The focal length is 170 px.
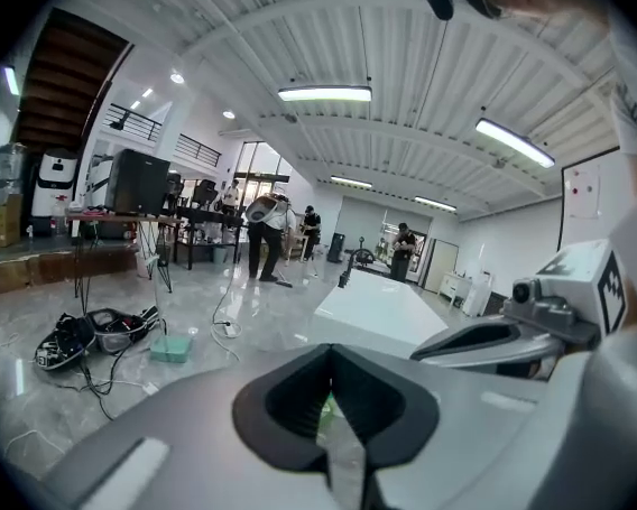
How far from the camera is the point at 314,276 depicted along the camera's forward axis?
323.1 centimetres

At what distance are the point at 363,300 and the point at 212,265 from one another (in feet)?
7.88

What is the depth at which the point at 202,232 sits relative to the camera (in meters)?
2.24

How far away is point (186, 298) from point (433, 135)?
3.54m

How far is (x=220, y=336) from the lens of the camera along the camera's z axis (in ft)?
3.35

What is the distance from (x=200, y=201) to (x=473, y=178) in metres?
4.92

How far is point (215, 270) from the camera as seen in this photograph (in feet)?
7.23

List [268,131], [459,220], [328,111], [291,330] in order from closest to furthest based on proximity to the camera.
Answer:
1. [291,330]
2. [328,111]
3. [268,131]
4. [459,220]

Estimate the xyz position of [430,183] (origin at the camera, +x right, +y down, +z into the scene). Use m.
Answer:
(2.553, -1.709, 3.332)

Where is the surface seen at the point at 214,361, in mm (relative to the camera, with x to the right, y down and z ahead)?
(-617, 613, 800)

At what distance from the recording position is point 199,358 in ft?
2.55

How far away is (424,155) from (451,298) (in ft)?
11.61

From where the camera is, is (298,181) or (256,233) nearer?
(256,233)

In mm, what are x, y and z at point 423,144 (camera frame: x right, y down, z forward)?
(1454, -1605, 1931)

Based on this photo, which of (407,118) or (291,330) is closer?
(291,330)

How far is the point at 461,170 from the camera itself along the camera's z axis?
2.36 metres

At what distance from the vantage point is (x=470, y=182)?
8.310ft

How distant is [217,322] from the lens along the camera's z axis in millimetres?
1167

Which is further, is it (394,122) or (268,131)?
(268,131)

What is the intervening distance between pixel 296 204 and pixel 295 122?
2407 millimetres

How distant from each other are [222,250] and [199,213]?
0.77m

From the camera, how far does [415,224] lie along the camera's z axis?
3.96 m

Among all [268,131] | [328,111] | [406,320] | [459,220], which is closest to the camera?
[406,320]
